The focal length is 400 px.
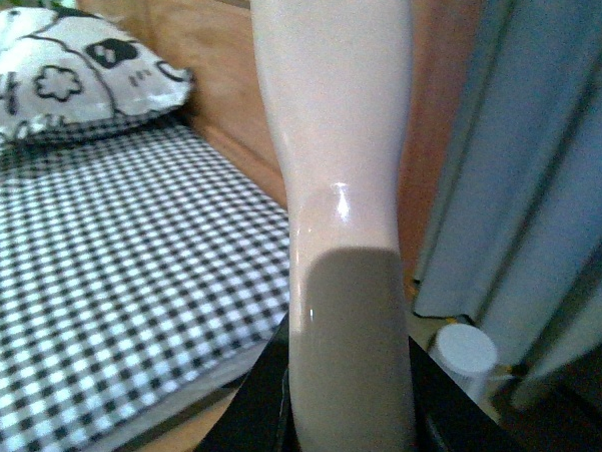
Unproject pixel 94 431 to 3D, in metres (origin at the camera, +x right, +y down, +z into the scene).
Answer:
(-0.174, 0.174, 0.330)

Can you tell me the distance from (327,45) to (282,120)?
0.063 feet

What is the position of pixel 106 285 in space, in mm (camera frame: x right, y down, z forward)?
(-224, 68, 457)

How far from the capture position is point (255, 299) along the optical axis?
438mm

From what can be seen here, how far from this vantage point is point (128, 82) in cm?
72.0

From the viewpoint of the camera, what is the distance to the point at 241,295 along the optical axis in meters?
0.443

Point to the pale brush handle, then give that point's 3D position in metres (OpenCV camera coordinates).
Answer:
(333, 141), at (0.007, -0.018, 0.084)

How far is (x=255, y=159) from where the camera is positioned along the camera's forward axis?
65.0cm

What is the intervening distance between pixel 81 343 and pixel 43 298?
0.303ft

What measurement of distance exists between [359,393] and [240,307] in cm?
37.5

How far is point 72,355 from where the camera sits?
0.382m

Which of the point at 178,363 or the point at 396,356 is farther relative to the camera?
the point at 178,363

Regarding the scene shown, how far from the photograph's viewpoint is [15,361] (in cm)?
37.6

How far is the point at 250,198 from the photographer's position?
0.604 metres

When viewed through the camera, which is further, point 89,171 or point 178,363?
point 89,171

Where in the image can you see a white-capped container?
(462,354)

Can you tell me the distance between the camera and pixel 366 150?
84 millimetres

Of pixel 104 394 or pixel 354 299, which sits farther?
pixel 104 394

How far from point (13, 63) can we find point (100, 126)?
159 millimetres
